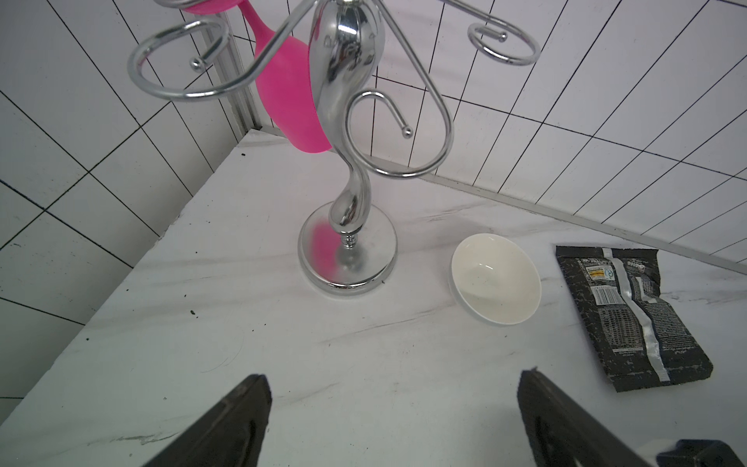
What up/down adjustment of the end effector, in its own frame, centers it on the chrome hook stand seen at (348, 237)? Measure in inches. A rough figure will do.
3 inches down
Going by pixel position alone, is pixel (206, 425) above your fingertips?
no
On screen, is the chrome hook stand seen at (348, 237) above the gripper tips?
yes
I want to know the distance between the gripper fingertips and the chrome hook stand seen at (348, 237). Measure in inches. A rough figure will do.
~11 inches
